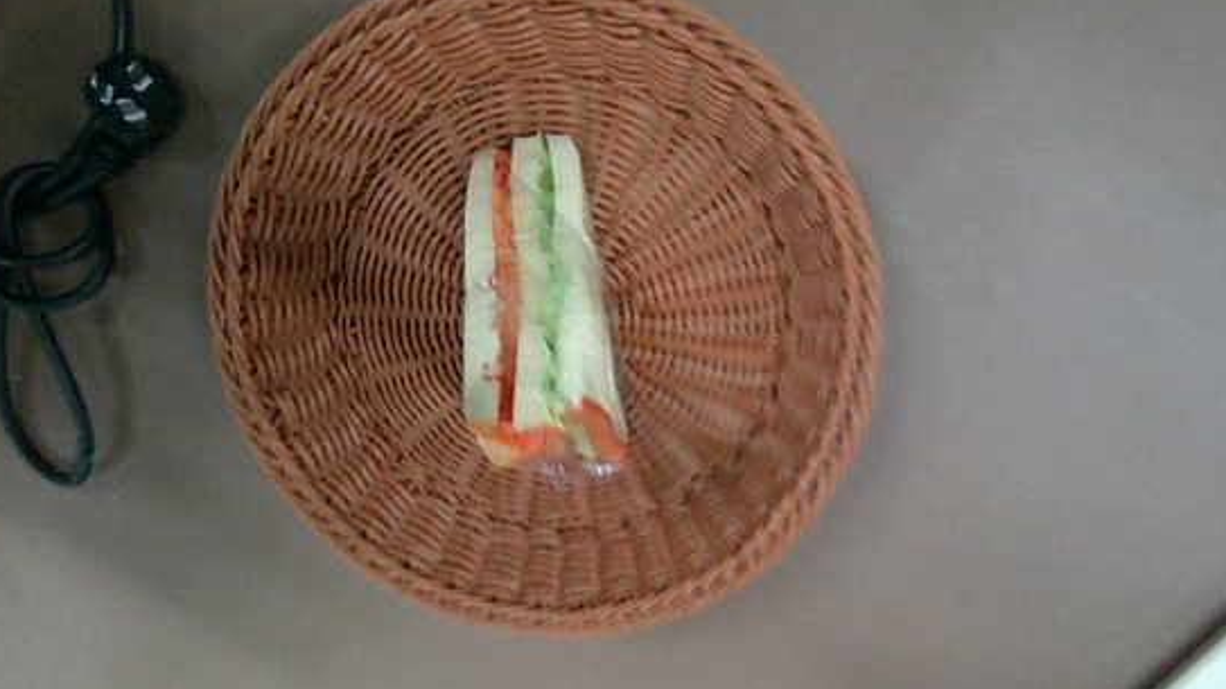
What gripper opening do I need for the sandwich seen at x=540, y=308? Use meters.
roughly 0.057 meters
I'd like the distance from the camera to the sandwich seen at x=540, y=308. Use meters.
roughly 0.344 meters
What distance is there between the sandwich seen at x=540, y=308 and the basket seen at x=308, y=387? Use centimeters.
roughly 12.9 centimeters
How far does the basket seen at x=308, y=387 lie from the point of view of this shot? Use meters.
roughly 0.396 meters
